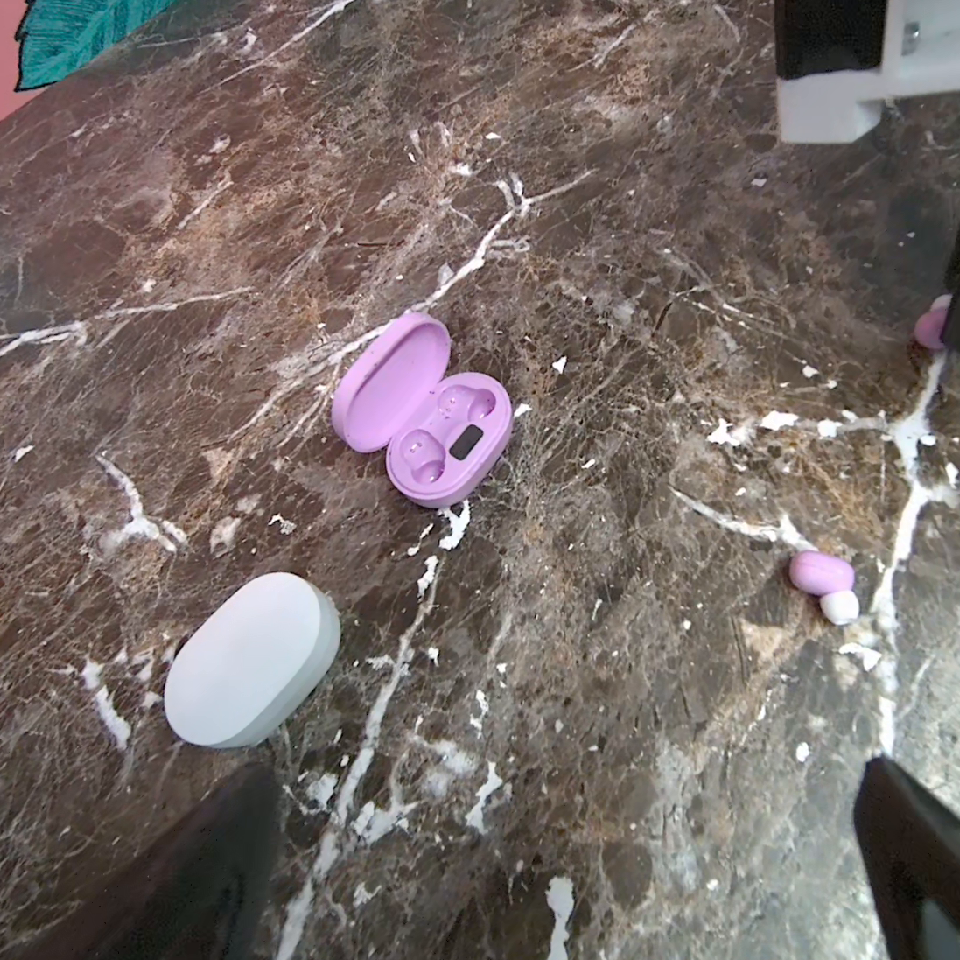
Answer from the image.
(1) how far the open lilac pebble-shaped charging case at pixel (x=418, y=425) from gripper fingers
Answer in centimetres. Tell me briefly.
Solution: My estimate: 17.7 cm.
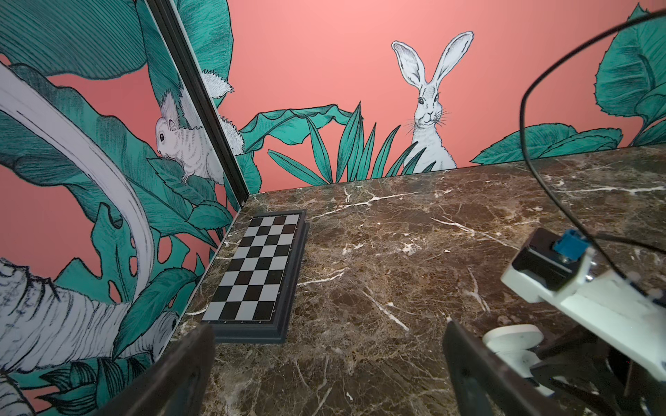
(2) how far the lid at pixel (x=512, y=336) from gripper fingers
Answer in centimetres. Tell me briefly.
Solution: My estimate: 27.1 cm.
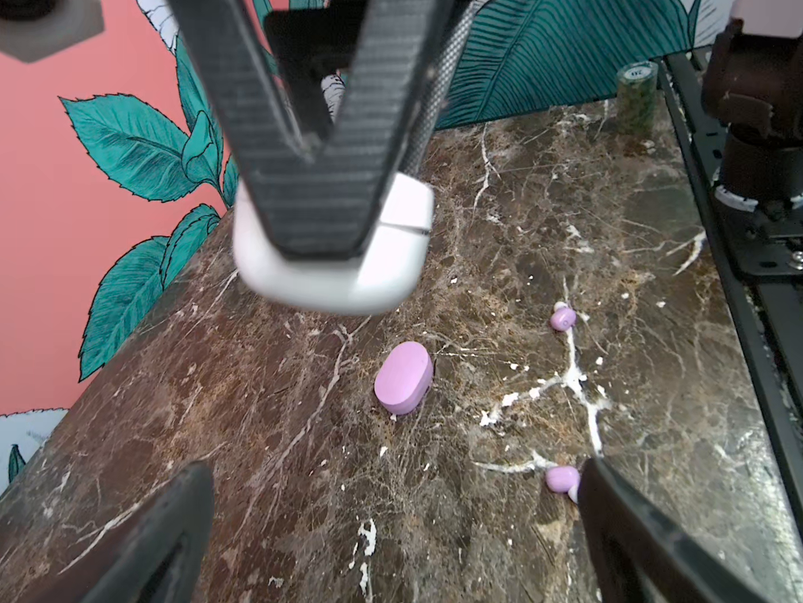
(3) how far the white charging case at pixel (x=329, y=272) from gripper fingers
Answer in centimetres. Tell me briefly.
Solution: My estimate: 5.9 cm.
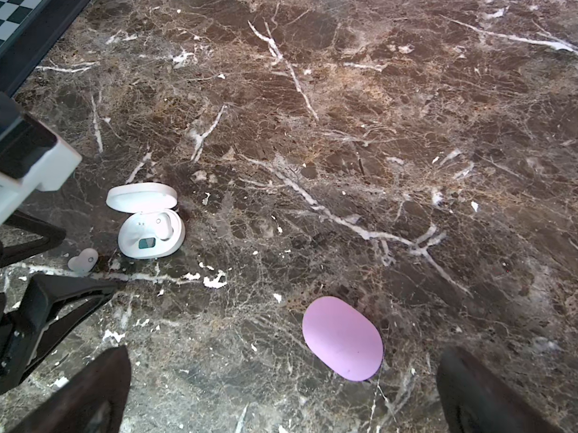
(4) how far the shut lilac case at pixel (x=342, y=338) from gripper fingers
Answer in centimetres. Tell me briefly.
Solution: My estimate: 14.4 cm.
